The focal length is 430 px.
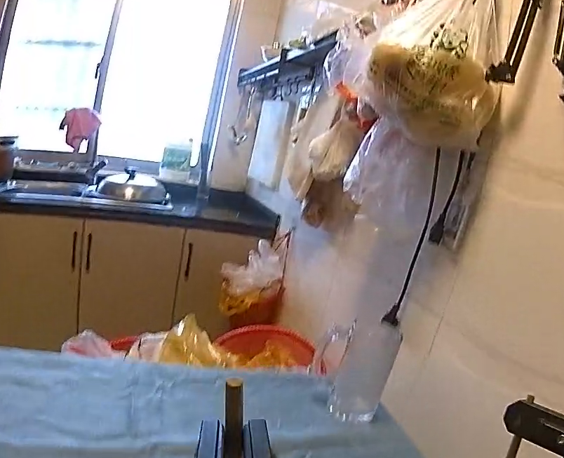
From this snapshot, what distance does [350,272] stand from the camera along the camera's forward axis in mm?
1091

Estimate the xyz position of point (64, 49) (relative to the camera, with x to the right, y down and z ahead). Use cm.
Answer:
(-101.2, -94.2, 180.8)

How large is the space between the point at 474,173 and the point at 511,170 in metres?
0.087

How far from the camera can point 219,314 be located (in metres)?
1.623

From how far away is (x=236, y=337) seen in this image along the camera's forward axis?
1.101 m

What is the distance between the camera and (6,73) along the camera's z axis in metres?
1.717

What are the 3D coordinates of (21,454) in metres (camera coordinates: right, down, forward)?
(-0.288, 0.238, 0.364)

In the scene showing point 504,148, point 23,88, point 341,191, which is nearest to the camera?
point 504,148

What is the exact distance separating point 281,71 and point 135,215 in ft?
2.424

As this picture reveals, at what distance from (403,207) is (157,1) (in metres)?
1.725

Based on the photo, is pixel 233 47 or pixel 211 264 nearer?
pixel 211 264

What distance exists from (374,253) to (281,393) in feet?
1.521

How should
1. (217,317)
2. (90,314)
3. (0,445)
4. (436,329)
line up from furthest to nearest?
(217,317)
(90,314)
(436,329)
(0,445)

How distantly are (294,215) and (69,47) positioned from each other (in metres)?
1.408

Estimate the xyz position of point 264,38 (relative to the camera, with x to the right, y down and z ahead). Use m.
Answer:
(-0.064, -0.950, 1.986)

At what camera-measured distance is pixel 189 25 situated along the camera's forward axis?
6.418 feet

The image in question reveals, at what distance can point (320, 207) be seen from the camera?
1231mm

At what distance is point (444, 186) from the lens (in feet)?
2.592

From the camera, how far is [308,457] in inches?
19.86

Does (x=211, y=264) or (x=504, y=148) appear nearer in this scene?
(x=504, y=148)

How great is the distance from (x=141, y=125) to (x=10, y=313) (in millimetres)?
1073

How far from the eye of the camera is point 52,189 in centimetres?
154.9

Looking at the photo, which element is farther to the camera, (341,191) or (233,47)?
(233,47)
